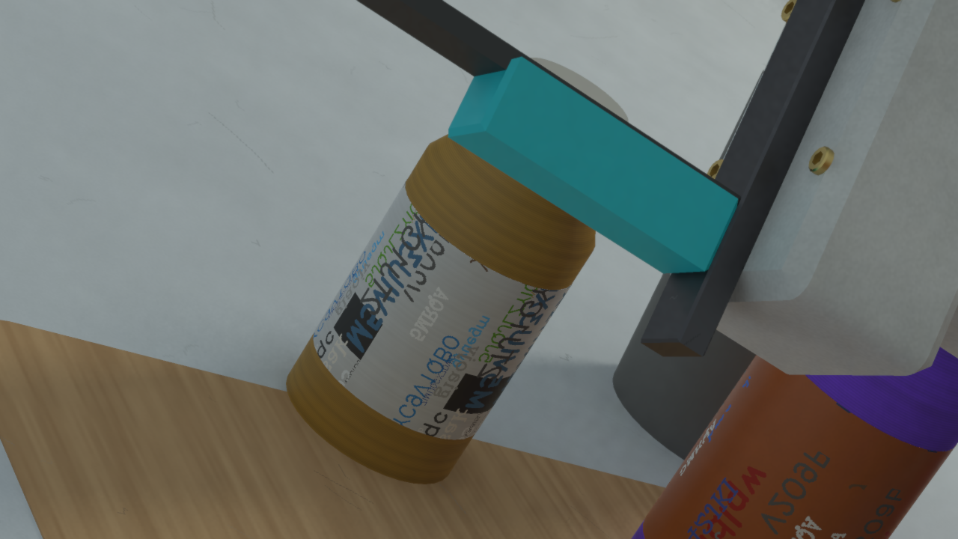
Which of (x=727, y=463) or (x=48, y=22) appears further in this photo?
(x=48, y=22)

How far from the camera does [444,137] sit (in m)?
0.69

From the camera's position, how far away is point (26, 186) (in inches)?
28.66

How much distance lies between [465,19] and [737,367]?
0.37 m

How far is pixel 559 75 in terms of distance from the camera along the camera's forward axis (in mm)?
683

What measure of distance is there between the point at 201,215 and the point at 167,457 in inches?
5.71

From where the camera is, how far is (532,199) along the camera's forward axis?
0.67 m

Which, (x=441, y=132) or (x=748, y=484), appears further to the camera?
(x=441, y=132)

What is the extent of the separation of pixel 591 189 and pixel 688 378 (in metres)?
0.36

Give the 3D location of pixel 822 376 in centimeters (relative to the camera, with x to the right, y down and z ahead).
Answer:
(8.5, 2.6, 67.2)

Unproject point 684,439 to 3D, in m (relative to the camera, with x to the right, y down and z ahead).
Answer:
(0.061, 0.051, 0.808)

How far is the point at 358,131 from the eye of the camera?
902 millimetres

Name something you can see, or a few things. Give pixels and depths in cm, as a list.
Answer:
- bottle (439, 311): 67.6 cm

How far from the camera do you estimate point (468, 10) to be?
3.573 feet

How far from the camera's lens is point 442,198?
2.204 feet

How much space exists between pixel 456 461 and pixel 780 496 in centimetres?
8.7

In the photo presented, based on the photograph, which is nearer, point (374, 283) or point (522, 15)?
point (374, 283)

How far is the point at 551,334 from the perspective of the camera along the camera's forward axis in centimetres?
84.0
